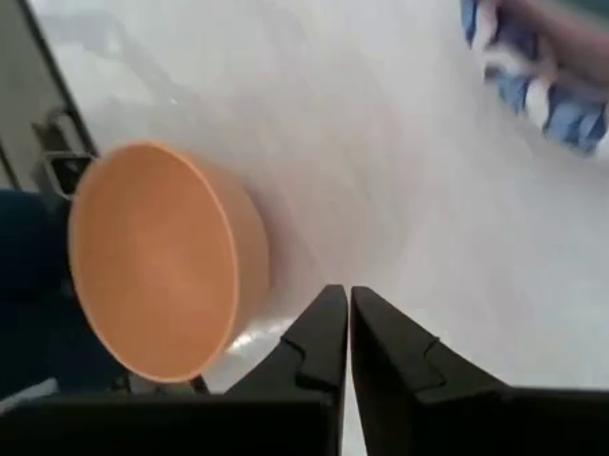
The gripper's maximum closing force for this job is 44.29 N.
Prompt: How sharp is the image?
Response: The image is blurry overall.

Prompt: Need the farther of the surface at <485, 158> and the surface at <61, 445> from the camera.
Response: Of the surface at <485, 158> and the surface at <61, 445>, the more remote from the camera is the surface at <485, 158>.

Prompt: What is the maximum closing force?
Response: The maximum closing force is 44.29 N.

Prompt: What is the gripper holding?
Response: Nothing

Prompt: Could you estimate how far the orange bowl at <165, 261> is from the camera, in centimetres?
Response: The orange bowl at <165, 261> sits 33.8 cm from the camera.

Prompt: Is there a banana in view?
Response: No, there isn't

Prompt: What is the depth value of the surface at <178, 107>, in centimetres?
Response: The distance from the camera to the surface at <178, 107> is 38.6 cm.

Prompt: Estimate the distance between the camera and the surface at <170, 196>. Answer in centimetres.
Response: The surface at <170, 196> lies at roughly 32.3 cm from the camera.

